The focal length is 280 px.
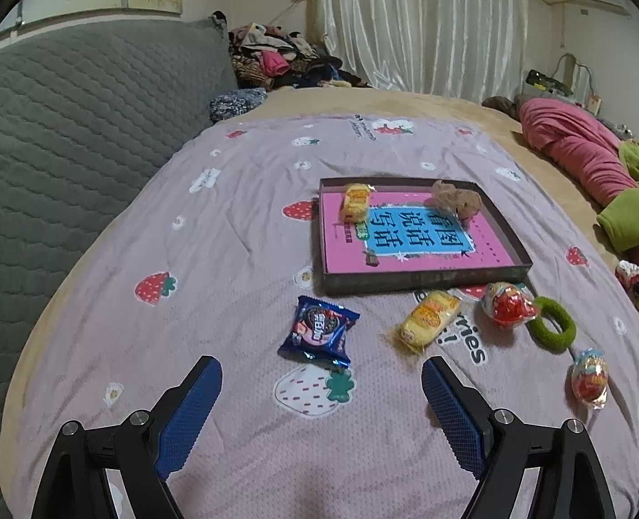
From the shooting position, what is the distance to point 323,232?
0.38 m

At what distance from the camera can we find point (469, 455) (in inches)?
2.31

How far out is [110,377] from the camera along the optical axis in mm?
236

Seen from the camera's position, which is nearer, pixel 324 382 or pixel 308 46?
pixel 324 382

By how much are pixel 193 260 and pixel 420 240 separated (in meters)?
0.34

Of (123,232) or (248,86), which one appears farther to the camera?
(248,86)

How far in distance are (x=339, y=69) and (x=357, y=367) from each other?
7.631ft

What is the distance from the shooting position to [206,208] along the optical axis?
0.48 m

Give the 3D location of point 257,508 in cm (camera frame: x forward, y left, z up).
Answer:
(15.4, 5.2, -20.2)

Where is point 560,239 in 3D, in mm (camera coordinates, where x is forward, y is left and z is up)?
(382, -458, 52)

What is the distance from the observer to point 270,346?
276mm

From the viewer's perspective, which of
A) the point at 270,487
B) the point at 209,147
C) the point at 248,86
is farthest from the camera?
the point at 248,86

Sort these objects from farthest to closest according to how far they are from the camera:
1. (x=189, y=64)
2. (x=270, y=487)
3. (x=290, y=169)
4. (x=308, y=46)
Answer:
(x=308, y=46), (x=189, y=64), (x=290, y=169), (x=270, y=487)

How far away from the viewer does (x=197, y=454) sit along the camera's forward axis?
0.615 ft

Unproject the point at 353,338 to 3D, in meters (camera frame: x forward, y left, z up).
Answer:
(0.288, -0.036, -0.084)

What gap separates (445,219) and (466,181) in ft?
0.54

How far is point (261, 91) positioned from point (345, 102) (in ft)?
1.61

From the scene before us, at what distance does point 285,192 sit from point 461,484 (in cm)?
50.0

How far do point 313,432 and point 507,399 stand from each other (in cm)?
19.8

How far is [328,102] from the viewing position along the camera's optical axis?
110.0 centimetres

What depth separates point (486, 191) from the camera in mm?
494

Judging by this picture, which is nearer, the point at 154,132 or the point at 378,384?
the point at 378,384

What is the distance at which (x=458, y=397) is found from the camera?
0.08 m
